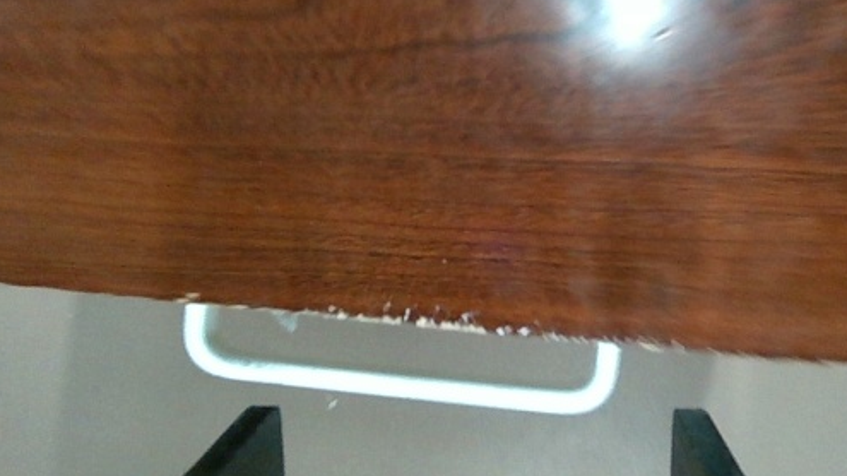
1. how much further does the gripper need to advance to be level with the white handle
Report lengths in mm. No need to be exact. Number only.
226
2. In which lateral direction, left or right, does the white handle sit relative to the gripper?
left
